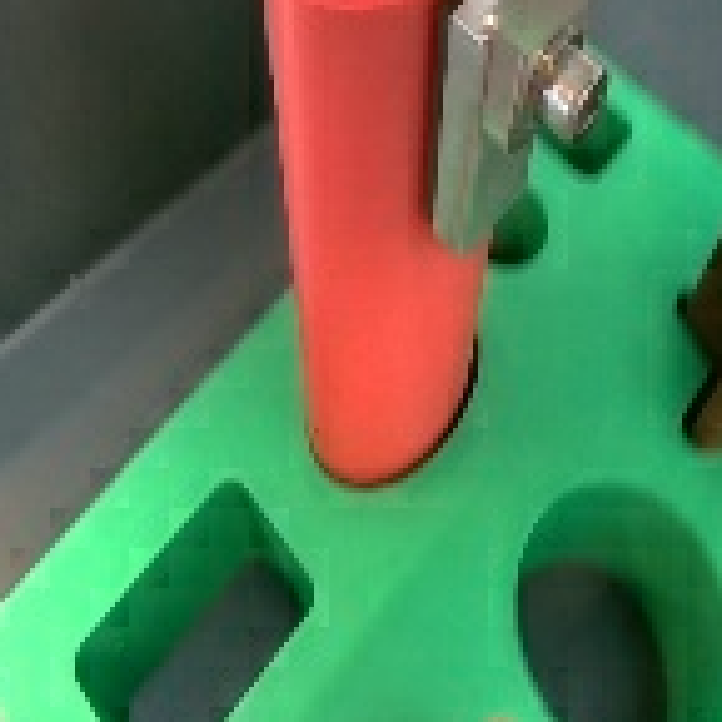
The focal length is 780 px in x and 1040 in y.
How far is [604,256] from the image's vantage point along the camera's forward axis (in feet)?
0.756

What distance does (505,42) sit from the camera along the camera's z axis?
0.339 feet

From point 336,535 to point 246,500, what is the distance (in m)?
0.028

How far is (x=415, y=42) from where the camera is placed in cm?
11.1

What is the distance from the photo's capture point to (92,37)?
0.836ft

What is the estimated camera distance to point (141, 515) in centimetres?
20.4

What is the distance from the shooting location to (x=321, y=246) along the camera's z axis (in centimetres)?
14.5

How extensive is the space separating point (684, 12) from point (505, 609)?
24.0cm

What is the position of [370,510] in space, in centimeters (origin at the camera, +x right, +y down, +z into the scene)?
(0.3, 2.9, 20.3)

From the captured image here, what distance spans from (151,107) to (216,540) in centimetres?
12.7

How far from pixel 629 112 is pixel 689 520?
0.341 feet

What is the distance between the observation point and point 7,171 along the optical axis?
255mm

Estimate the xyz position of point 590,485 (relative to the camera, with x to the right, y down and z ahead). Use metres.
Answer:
(0.060, 0.024, 0.206)

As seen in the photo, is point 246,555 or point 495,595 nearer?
point 495,595

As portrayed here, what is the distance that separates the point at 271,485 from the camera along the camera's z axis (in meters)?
0.206

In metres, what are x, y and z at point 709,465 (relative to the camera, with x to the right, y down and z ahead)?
(0.092, 0.020, 0.207)

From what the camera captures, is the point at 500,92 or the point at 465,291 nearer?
the point at 500,92

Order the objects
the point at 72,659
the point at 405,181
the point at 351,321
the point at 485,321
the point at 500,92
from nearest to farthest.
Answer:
the point at 500,92, the point at 405,181, the point at 351,321, the point at 72,659, the point at 485,321

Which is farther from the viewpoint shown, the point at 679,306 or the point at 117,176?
the point at 117,176

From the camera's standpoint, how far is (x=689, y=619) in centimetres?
21.6

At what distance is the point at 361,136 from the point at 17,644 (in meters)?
0.134

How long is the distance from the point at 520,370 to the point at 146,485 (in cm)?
10.4

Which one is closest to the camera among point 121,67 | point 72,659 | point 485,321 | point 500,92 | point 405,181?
point 500,92
